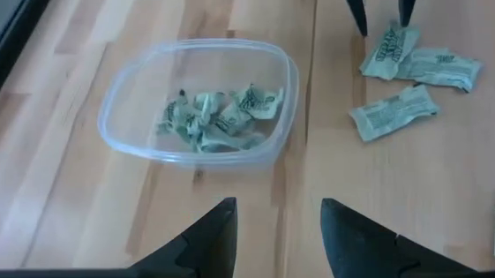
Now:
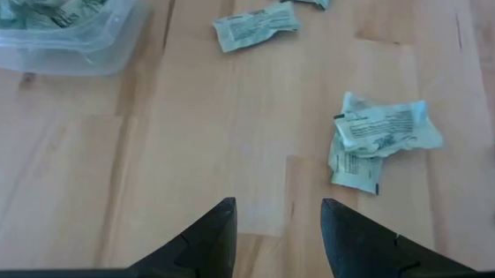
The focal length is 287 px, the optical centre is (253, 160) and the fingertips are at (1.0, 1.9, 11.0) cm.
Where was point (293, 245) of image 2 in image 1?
out of view
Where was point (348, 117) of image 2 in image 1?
out of view
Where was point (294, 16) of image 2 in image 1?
[431, 100]
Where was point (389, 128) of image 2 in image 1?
out of view
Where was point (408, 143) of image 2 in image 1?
out of view
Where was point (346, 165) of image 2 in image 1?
out of view
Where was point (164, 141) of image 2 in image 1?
[318, 231]
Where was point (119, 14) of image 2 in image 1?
[282, 132]
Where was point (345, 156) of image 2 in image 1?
out of view
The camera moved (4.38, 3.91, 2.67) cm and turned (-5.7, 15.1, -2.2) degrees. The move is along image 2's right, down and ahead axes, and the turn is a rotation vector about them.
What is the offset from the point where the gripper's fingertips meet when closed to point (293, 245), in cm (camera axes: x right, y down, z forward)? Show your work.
Same point in image 1: out of view, so can't triangulate
Depth ≈ 15.6 cm
Right of the camera = (x - centre x) × depth / focal length = (293 - 253) × 15.6 / 287 = 2.2 cm
Down from the camera = (y - centre y) × depth / focal length = (245 - 160) × 15.6 / 287 = 4.6 cm
From the fingertips = (right, down, depth) - fingertips = (2.2, 4.6, 15.6) - (1.0, 1.9, 11.0) = (1.2, 2.7, 4.6) cm
Between the fingers? no
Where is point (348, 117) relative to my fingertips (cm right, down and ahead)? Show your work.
Same point in image 1: out of view, so can't triangulate
Depth ≈ 16.9 cm
Right of the camera = (x - centre x) × depth / focal length = (348 - 253) × 16.9 / 287 = 5.6 cm
Down from the camera = (y - centre y) × depth / focal length = (117 - 160) × 16.9 / 287 = -2.5 cm
From the fingertips = (right, down, depth) - fingertips = (5.6, -2.5, 16.9) - (1.0, 1.9, 11.0) = (4.6, -4.4, 5.9) cm
Between the fingers? no
